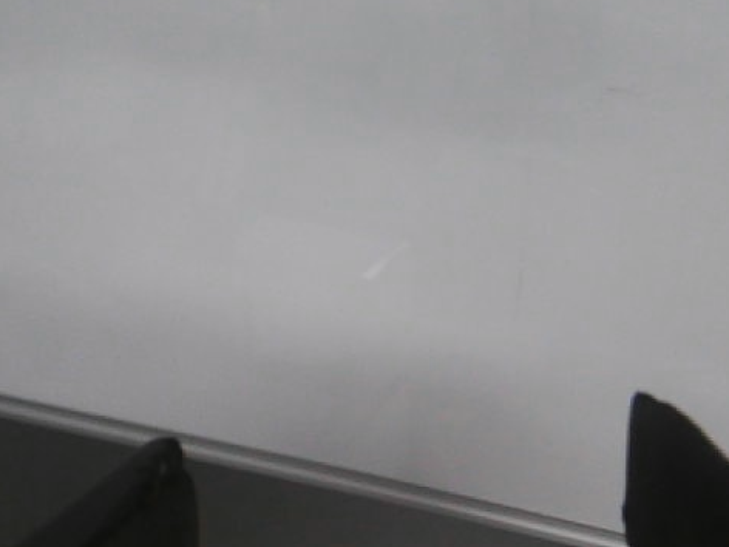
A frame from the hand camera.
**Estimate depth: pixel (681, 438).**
10.4 centimetres.

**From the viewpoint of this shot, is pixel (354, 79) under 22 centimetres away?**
No.

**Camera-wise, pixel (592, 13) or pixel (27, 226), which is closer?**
Pixel (592, 13).

